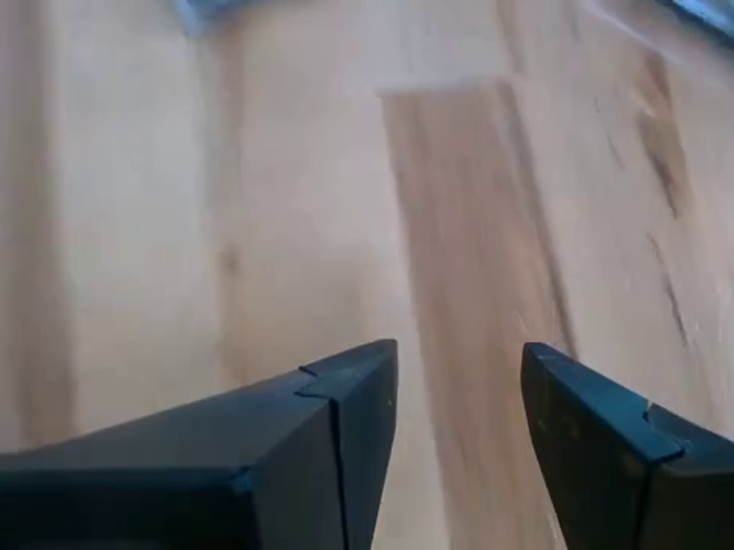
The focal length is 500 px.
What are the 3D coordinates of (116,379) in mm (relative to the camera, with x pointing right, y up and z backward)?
(-62, -26, -130)

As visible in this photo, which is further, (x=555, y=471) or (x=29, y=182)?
(x=29, y=182)

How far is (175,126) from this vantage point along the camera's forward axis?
0.450 feet

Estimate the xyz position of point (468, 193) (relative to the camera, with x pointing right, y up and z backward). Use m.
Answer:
(0.028, 0.023, -0.134)

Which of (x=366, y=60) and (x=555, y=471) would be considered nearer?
(x=555, y=471)

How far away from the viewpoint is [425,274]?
13.1 centimetres

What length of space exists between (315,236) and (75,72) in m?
0.078

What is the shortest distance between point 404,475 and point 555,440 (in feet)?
0.179

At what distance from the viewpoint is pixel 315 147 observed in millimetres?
136

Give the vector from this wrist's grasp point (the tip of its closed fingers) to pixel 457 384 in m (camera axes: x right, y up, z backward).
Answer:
(0.002, -0.010, -0.019)

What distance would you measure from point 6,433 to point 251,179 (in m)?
0.086

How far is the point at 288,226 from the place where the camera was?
134 millimetres

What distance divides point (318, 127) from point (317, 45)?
0.024m

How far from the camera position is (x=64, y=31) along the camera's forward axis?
5.53 inches

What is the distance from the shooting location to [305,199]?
13.4 cm

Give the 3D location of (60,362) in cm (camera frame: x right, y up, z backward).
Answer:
(-7.6, -2.2, -13.0)

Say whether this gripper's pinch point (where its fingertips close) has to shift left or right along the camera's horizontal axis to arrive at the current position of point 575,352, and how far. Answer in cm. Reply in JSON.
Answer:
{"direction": "right", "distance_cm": 3.5}

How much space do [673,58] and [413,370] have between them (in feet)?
0.396

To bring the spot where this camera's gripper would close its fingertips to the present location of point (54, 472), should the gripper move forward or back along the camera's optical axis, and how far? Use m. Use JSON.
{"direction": "back", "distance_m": 0.070}

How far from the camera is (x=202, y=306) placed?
0.131 meters

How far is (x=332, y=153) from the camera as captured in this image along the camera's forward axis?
13.6 cm

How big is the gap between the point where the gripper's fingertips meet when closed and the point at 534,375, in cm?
1.9

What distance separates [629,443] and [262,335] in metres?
0.093

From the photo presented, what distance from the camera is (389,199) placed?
134 millimetres
